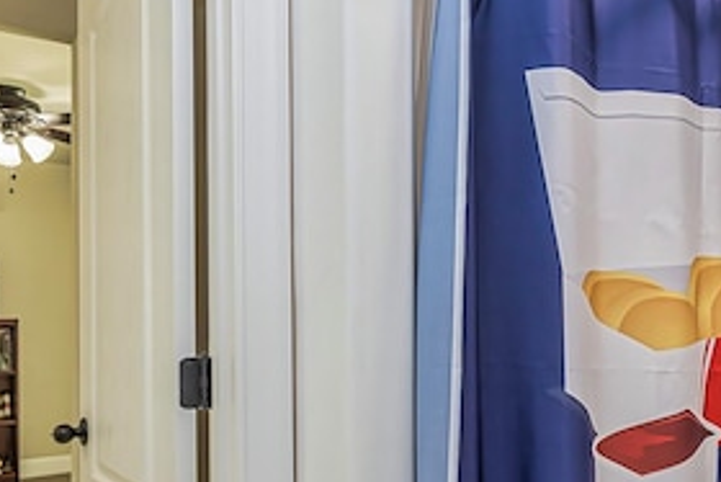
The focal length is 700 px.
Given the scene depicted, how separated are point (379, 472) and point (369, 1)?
727mm

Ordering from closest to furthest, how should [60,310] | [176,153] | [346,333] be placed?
[346,333]
[176,153]
[60,310]

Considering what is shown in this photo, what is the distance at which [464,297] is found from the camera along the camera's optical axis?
1068mm

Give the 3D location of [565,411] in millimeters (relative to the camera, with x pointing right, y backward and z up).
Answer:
(329, -1061, -272)

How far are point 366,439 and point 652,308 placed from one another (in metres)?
0.56

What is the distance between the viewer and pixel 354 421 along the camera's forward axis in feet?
3.42

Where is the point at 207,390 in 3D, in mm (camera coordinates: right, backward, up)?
(-268, -1262, -273)

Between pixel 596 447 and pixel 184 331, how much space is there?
76cm

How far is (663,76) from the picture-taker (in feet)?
4.13

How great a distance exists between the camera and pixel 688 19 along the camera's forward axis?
4.41 ft

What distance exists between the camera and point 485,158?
1158mm

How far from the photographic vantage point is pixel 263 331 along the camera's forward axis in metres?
1.17

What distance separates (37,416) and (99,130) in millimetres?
4816

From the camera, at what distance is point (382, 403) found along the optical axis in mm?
1071

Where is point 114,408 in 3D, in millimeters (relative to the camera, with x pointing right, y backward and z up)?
(-532, -1570, -376)

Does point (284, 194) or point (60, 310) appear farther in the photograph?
point (60, 310)

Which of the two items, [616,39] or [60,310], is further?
[60,310]

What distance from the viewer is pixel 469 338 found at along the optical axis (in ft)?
3.51

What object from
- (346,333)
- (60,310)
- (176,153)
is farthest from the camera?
(60,310)

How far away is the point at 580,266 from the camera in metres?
1.13

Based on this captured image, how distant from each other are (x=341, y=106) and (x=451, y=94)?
173mm

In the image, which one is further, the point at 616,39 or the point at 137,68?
the point at 137,68

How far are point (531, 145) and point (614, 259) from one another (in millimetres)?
245
